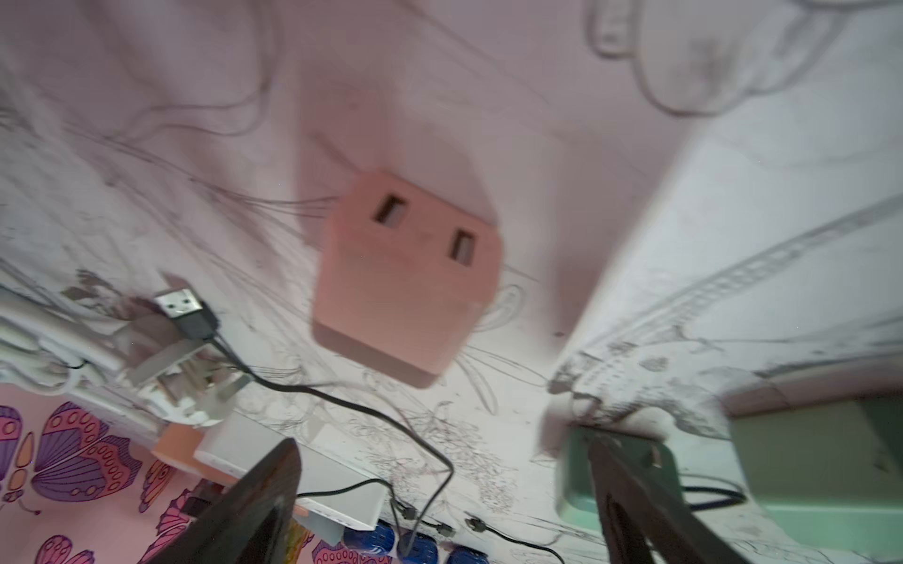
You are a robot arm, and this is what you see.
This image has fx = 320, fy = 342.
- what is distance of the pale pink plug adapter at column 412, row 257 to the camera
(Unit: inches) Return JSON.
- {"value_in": 2.7}
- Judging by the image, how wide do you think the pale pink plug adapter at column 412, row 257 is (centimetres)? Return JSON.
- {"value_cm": 3.8}
